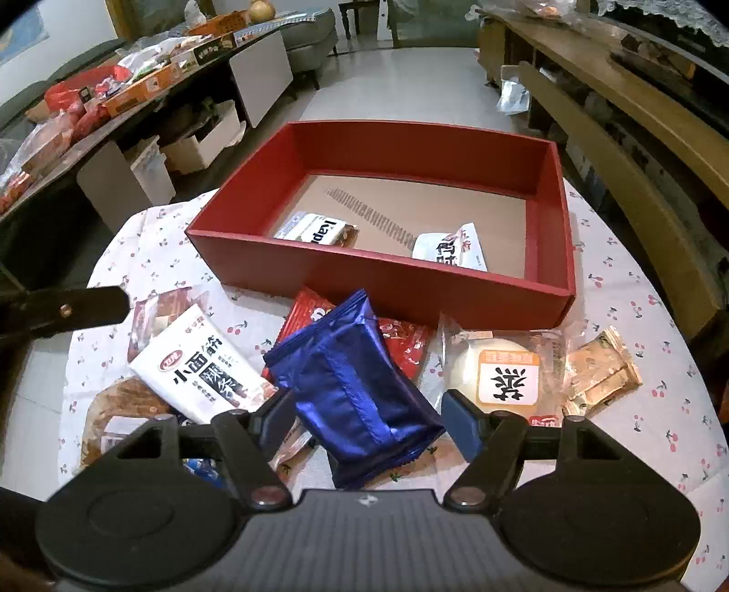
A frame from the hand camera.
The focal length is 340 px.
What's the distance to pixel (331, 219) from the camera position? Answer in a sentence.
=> It's roughly 299mm from the lens.
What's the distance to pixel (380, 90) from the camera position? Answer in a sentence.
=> It's roughly 1297mm from the lens.
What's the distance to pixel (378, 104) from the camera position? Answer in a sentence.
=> It's roughly 1186mm from the lens.
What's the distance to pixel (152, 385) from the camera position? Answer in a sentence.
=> It's roughly 202mm from the lens.
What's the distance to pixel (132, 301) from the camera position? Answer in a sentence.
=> It's roughly 314mm from the lens.
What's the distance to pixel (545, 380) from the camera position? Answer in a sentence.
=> It's roughly 172mm from the lens.
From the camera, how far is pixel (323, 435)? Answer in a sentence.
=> The camera is 189mm from pixel (323, 435).
